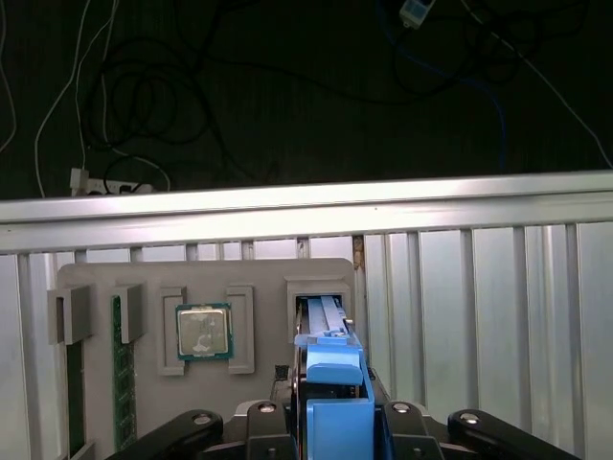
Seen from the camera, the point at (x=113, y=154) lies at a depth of 109 cm.
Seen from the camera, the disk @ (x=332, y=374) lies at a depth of 12 cm.
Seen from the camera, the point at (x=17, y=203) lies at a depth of 27 cm.
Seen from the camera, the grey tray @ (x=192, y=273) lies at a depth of 26 cm.
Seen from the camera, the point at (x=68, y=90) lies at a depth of 109 cm.
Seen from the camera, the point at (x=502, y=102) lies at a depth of 113 cm.
